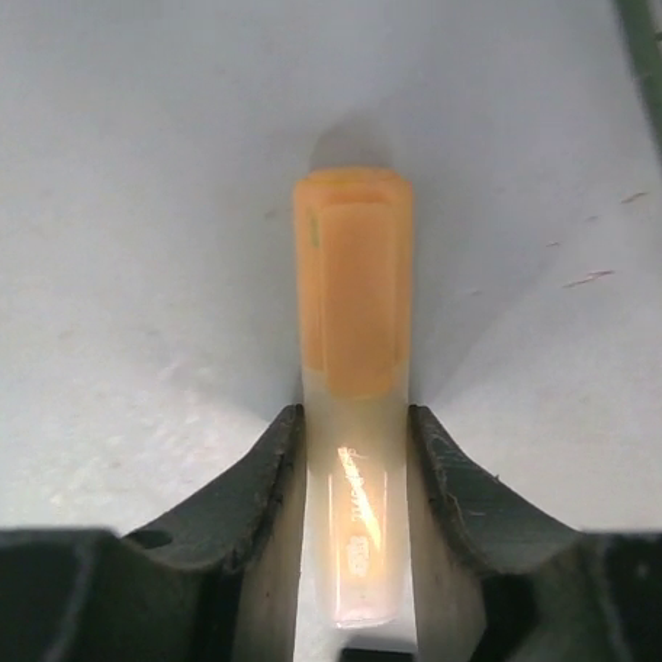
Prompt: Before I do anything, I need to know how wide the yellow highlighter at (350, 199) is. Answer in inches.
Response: Approximately 0.9in

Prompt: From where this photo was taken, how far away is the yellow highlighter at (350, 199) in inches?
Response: Approximately 4.5in

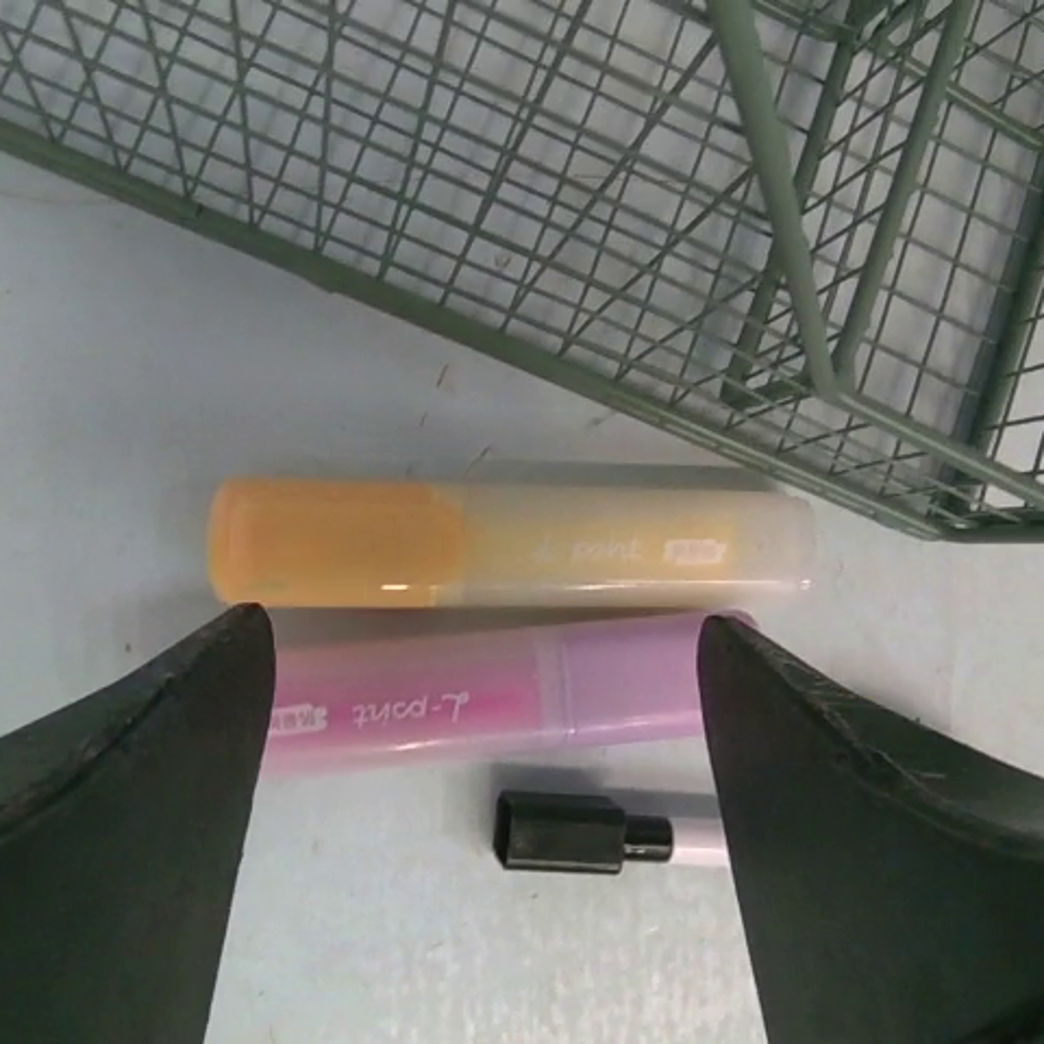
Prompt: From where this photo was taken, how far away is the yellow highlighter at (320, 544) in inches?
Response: Approximately 6.5in

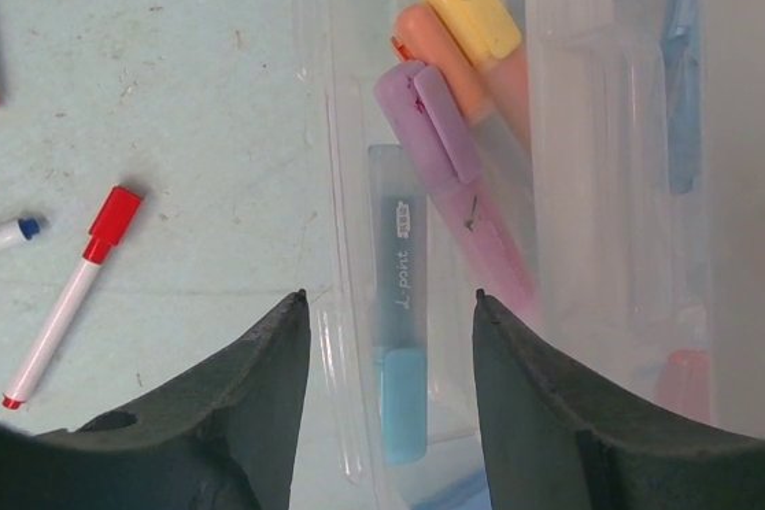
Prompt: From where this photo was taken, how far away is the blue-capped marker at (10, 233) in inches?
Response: Approximately 9.6in

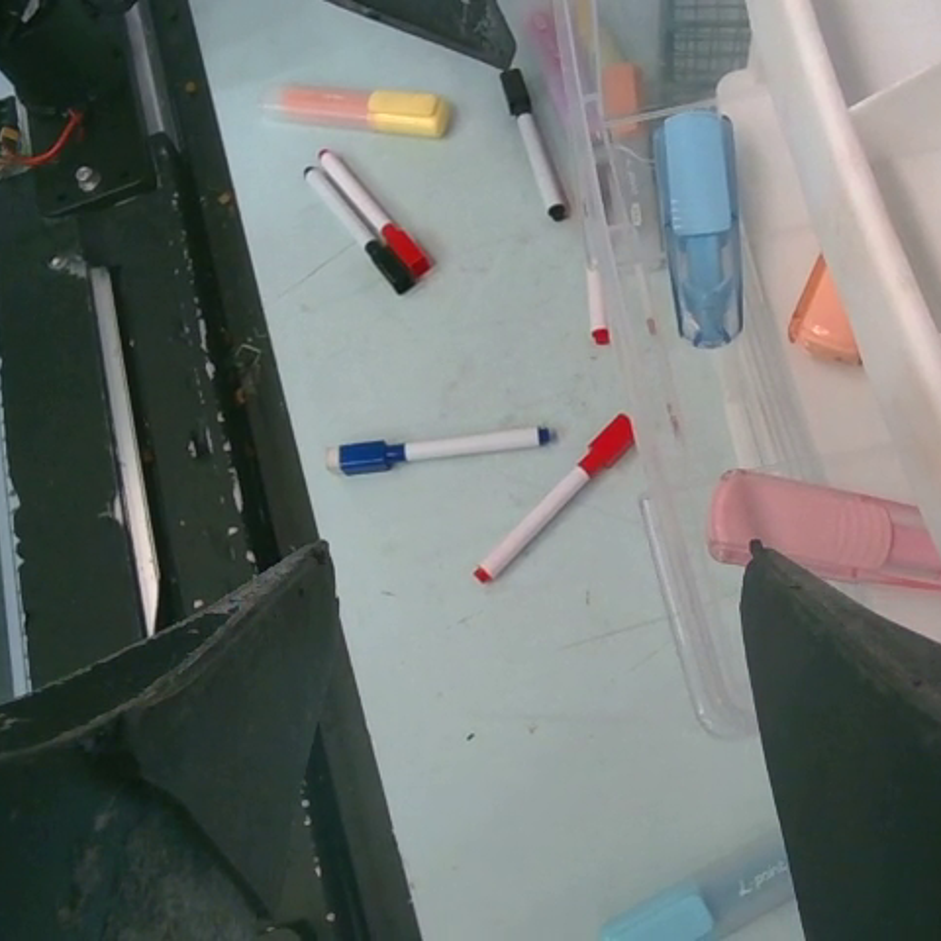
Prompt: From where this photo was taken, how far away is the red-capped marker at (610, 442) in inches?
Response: Approximately 15.9in

